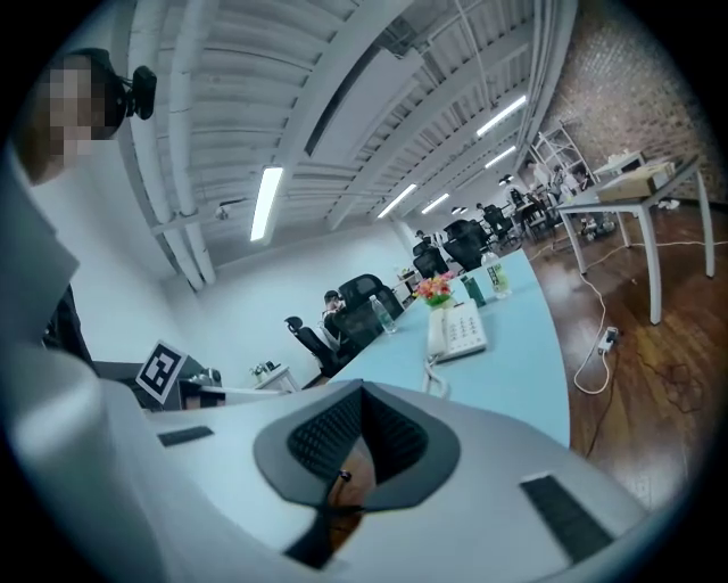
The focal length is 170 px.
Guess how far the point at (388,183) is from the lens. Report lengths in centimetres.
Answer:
382.9 centimetres
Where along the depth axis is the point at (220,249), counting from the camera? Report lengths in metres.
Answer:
2.407 metres
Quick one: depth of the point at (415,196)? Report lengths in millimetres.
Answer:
4599 millimetres
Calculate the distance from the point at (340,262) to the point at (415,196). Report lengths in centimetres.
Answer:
307.7 centimetres
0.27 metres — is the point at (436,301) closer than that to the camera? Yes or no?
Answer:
No
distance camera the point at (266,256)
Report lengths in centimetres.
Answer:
295.8 centimetres
